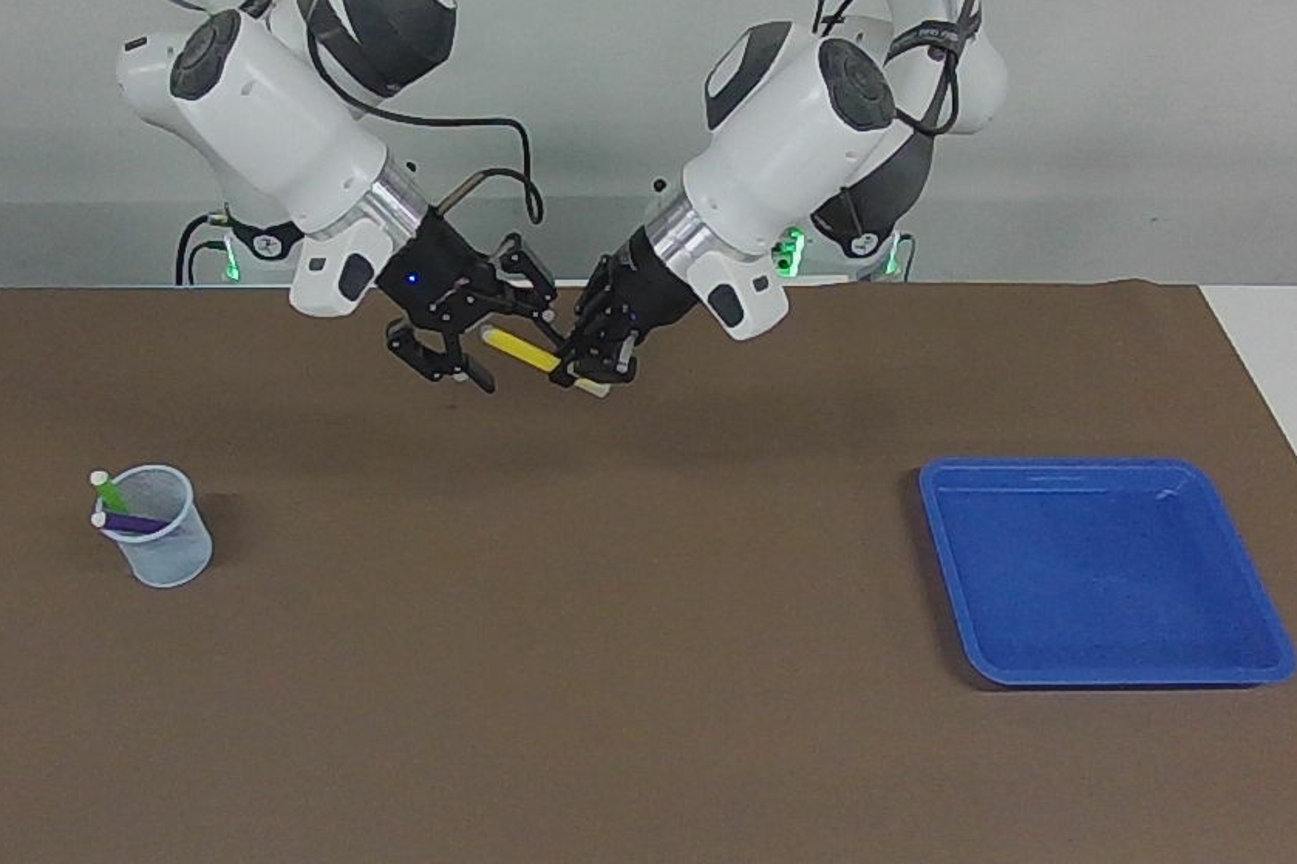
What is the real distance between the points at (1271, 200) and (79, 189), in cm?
243.4
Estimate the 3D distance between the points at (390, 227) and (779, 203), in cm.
27.2
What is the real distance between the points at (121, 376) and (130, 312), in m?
0.112
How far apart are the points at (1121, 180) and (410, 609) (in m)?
1.770
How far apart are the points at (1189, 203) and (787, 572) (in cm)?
160.8
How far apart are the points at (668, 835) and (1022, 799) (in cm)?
32.6
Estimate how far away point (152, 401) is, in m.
1.120
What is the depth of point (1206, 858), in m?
0.841
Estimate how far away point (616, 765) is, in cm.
88.1
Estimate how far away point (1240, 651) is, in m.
0.956
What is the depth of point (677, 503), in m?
1.050
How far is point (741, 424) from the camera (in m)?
1.117
